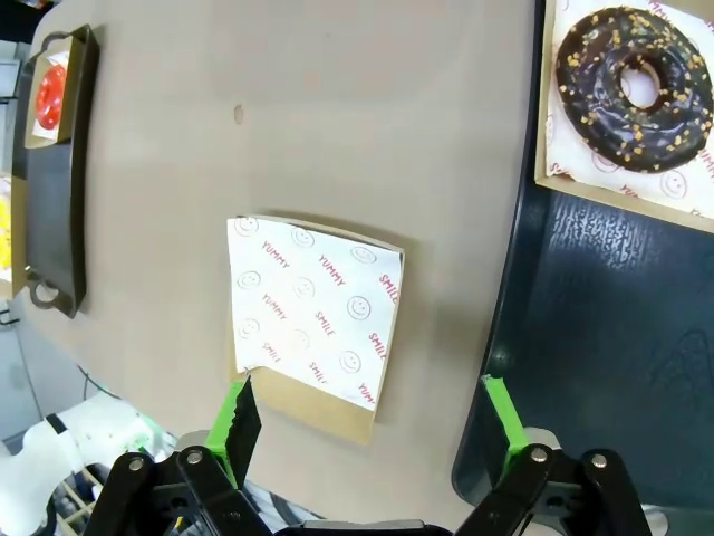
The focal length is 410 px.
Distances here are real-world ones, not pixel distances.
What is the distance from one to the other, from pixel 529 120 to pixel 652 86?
7.3cm

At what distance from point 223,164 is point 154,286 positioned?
0.512 feet

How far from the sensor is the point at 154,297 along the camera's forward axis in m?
0.381

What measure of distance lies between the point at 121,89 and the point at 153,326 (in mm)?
265

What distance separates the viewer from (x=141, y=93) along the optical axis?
344mm

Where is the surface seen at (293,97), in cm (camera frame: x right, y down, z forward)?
(-5.0, -13.1, 27.3)

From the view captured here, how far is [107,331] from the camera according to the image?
44.2 cm

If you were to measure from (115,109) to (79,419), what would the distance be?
0.546 metres

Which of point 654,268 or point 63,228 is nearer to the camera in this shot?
point 654,268

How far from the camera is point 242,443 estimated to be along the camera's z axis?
112 mm

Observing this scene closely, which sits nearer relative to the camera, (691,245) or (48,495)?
(691,245)

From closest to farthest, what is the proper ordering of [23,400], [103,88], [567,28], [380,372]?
1. [567,28]
2. [380,372]
3. [103,88]
4. [23,400]

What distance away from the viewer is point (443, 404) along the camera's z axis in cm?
27.1

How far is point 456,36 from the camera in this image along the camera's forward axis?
220 mm

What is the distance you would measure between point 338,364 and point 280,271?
0.261 ft

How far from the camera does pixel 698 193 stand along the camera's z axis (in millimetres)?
164

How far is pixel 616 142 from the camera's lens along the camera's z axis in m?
0.167

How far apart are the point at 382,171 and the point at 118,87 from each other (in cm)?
33.4

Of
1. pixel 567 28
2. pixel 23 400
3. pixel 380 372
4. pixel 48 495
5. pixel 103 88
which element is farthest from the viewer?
pixel 23 400

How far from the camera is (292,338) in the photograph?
0.996 feet

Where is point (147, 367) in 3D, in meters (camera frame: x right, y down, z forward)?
(-0.246, 0.104, 0.412)

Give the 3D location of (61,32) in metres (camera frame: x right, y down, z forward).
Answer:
(-0.433, -0.351, 0.387)

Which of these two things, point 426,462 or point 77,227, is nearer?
point 426,462
